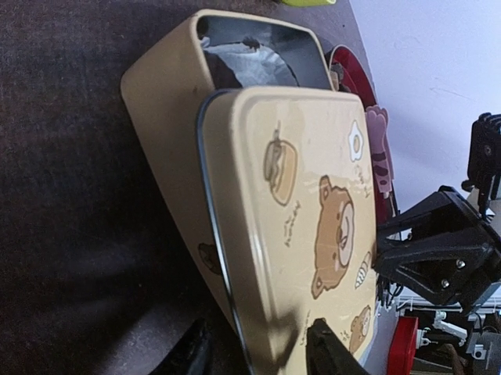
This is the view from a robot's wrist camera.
> How should I move — left/right, up/down — so the gripper aims at the lid near [286, 155]? Use a full sentence.
To aim the arm at the lid near [286, 155], jog it 0.008 metres to the right and 0.064 metres up.
> The lid near [286, 155]: still ahead of the fingertips after they advance 0.04 metres in the direction they face? Write 1 for yes and 0 for no.
0
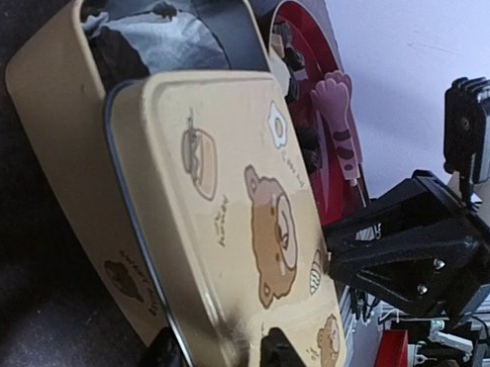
> How should I move — left/right, up/down — so the gripper aims at the lid near [204, 147]? Use a full sentence.
To aim the arm at the lid near [204, 147], jog it 0.005 metres to the left and 0.053 metres up.
> The lid near [204, 147]: still ahead of the fingertips after they advance 0.01 metres in the direction they face? Write 1 for yes and 0 for no.
1
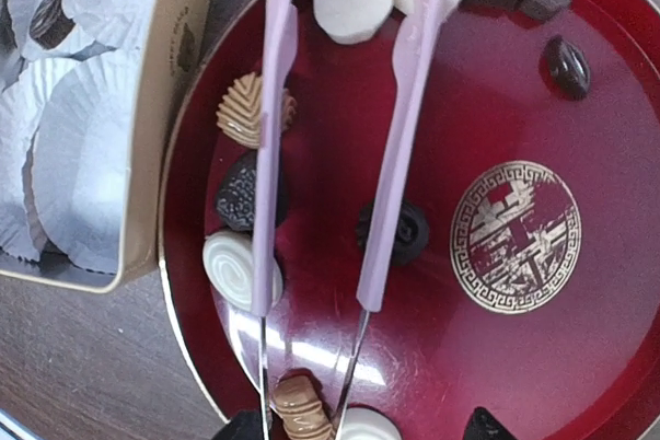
> How should I move — left/right, up/down — so the gripper aims at the chocolate near [567, 66]? Use a full sentence.
To aim the arm at the chocolate near [567, 66], jog it 0.097 metres to the right and 0.100 metres up.
> The red tray near [597, 347]: still ahead of the fingertips after they advance 0.13 metres in the direction they face? Write 1 for yes and 0 for no.
0
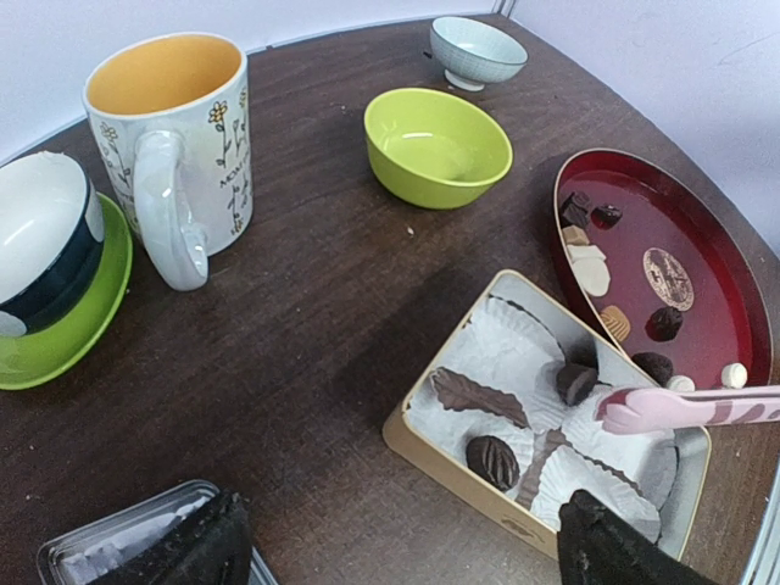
> How should I move — left/right, up/down — so the gripper aims at the green bowl near [436, 151]? Use a full sentence.
To aim the arm at the green bowl near [436, 151], jog it 0.026 metres to the right and 0.069 metres up.
> The red plate near [667, 226]: still ahead of the fingertips after they advance 0.5 metres in the direction they face? Write 1 for yes and 0 for no.
0
